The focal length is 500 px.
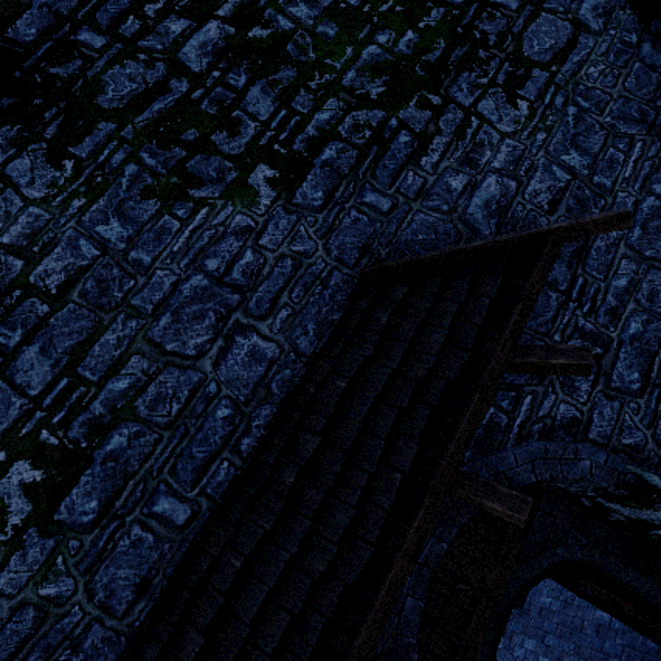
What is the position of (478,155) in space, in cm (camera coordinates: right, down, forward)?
(157, -186, 561)

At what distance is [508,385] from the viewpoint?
4677mm

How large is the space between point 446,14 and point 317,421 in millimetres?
5282

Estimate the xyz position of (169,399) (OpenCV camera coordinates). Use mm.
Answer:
(-1374, 597, 4100)

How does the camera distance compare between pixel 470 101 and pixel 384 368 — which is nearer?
pixel 384 368

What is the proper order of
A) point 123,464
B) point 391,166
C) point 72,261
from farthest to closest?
point 391,166, point 72,261, point 123,464

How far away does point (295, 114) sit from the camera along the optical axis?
5420 mm

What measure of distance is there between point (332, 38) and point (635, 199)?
3807 millimetres

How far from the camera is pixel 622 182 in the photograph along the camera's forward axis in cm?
580

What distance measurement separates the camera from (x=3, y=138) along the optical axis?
4737 mm

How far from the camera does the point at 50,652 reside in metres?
3.30

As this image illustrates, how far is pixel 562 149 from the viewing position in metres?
5.84

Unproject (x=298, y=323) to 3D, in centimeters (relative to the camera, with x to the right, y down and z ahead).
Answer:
(-31, -5, 455)

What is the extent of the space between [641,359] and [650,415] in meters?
0.55

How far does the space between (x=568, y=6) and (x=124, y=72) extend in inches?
216

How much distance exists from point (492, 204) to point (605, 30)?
321cm

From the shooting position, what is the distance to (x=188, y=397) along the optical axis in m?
4.14

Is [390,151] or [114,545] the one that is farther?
[390,151]

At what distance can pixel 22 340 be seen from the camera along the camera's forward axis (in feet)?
13.3

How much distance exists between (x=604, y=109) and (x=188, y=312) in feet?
17.5

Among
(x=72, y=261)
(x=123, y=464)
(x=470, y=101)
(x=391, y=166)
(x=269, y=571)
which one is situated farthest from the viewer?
(x=470, y=101)

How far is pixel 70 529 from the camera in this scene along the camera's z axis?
3.61 metres

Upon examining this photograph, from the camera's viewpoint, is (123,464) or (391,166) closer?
(123,464)
